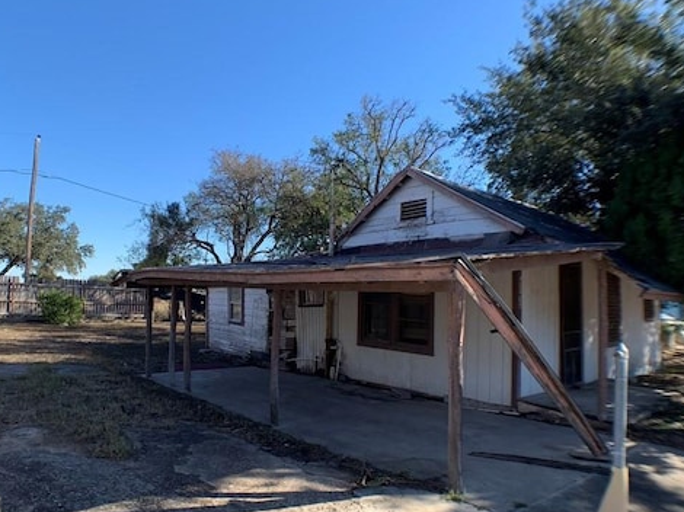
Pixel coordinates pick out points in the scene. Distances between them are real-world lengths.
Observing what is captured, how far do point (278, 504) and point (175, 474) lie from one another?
123 centimetres

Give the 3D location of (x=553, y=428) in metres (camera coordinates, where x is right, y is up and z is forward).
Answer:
(2.73, -2.24, 7.03)

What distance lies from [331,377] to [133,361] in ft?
17.2

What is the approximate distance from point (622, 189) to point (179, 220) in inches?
855

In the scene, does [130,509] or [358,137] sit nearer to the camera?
[130,509]

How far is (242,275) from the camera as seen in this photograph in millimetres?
6861

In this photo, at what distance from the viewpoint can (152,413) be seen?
7.35 m

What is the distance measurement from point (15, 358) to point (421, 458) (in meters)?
10.9

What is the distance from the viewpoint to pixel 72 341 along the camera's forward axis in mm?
16454

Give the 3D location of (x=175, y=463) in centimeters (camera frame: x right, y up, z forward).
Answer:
(-170, -211, 527)

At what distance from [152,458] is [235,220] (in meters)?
20.6

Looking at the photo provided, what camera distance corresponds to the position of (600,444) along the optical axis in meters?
5.44

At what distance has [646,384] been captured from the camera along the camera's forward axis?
9.96 metres

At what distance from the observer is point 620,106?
955 centimetres

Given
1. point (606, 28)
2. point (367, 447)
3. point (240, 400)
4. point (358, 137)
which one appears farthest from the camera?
point (358, 137)

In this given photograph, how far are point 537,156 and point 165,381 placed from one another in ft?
29.7

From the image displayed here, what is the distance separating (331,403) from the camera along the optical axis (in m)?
8.41

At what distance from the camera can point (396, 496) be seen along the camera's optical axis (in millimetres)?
4524

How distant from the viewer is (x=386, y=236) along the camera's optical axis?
11.1 m

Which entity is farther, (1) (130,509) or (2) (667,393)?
(2) (667,393)

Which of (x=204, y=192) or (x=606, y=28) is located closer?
(x=606, y=28)

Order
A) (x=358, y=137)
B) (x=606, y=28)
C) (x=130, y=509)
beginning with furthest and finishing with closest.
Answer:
1. (x=358, y=137)
2. (x=606, y=28)
3. (x=130, y=509)

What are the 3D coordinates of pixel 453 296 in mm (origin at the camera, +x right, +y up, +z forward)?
(962, -350, 4676)
